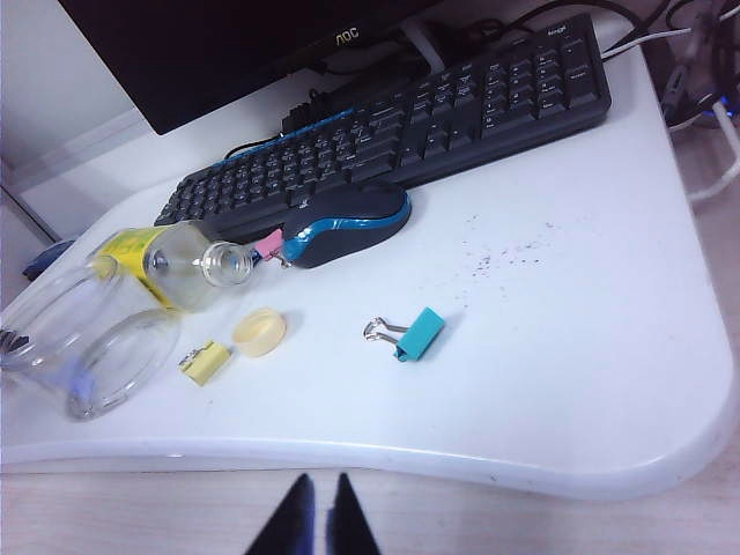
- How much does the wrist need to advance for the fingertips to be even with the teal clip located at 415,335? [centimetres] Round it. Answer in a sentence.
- Along the gripper's pointing direction, the teal clip located at 415,335 lies ahead of the fingertips by 13cm.
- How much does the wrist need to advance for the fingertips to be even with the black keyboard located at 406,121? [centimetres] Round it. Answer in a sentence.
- Along the gripper's pointing direction, the black keyboard located at 406,121 lies ahead of the fingertips by 37cm.
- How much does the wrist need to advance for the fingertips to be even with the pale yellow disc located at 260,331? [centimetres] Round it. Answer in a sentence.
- Along the gripper's pointing direction, the pale yellow disc located at 260,331 lies ahead of the fingertips by 19cm.
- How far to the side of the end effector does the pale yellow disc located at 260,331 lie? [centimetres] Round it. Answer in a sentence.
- Lining my fingers up with the pale yellow disc located at 260,331 takes a sideways move of 7cm left.
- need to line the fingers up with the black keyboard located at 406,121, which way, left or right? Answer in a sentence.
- Relative to the gripper, the black keyboard located at 406,121 is on the right.
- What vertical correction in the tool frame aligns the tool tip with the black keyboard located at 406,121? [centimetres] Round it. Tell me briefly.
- You'd move 4cm down.
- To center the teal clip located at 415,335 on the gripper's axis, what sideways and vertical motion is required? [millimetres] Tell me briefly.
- The gripper should go 24mm right and 71mm down.
